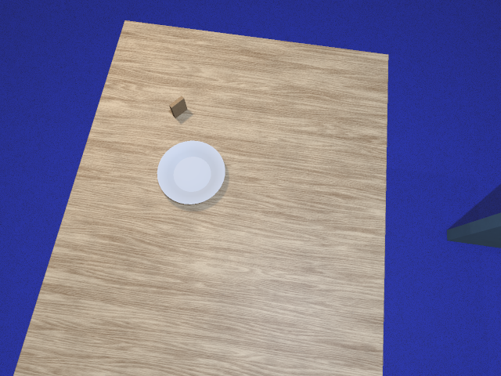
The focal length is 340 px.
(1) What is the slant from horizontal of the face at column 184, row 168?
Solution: about 0 degrees
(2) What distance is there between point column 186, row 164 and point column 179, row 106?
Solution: about 149 millimeters
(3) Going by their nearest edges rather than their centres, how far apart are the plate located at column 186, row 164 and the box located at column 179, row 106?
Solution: about 81 millimeters
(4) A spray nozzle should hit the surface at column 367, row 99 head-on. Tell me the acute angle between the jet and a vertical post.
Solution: about 0 degrees
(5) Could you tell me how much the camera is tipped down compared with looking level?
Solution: about 72 degrees
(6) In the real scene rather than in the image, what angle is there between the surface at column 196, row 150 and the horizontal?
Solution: about 28 degrees
